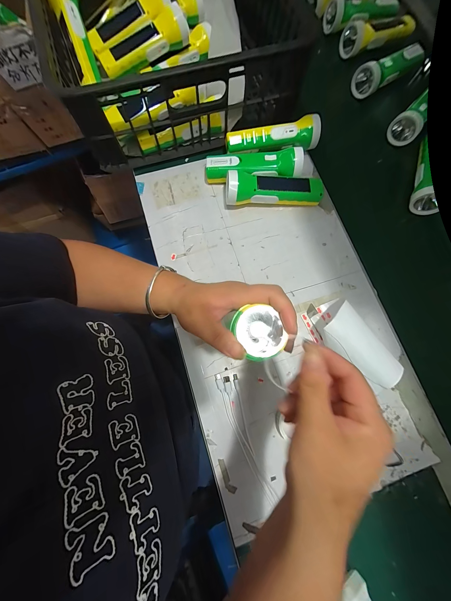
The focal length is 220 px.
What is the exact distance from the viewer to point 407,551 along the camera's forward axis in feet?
0.97

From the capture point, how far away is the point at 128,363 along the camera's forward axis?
21.8cm

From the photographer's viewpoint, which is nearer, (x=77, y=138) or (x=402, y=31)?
(x=402, y=31)

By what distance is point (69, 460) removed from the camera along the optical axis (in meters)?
0.16

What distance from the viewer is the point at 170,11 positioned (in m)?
0.37

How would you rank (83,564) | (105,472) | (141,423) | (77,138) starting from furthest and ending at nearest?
(77,138)
(141,423)
(105,472)
(83,564)

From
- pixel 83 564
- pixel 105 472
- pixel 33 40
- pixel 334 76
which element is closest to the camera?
pixel 83 564

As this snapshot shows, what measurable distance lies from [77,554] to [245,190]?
43.2 centimetres

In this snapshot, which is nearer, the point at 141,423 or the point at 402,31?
the point at 141,423

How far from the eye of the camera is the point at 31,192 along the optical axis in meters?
0.79

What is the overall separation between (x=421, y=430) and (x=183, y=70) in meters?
0.61

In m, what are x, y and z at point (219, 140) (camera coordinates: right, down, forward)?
(-0.012, -0.304, 0.428)

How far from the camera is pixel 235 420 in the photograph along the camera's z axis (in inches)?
12.91

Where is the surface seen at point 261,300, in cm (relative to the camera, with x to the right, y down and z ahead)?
(3.2, 0.0, 20.0)

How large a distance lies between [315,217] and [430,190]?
18.9cm

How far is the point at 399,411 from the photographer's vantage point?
13.21 inches

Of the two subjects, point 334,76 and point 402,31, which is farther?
point 334,76

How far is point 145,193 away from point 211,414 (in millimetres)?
395

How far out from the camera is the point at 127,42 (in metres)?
0.40

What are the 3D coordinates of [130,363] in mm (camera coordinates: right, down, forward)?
(-94, 62, 221)

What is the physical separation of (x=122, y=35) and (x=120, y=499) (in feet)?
2.21

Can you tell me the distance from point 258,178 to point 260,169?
2.0cm

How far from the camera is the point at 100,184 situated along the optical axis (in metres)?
0.79
